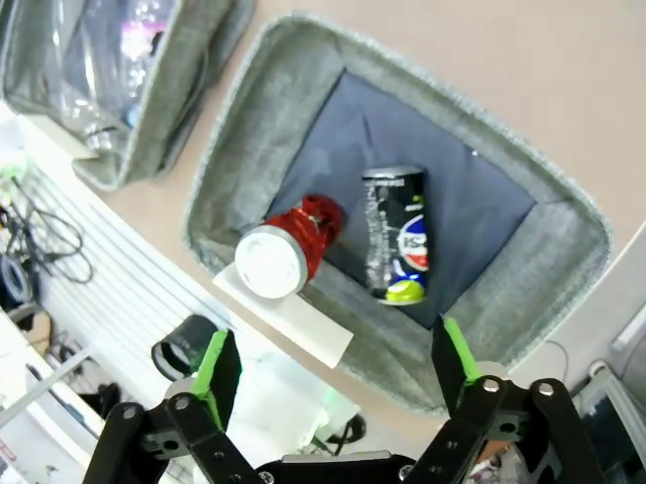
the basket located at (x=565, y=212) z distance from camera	0.258 m
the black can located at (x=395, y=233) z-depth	0.286 m
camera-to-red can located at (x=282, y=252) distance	0.230 m
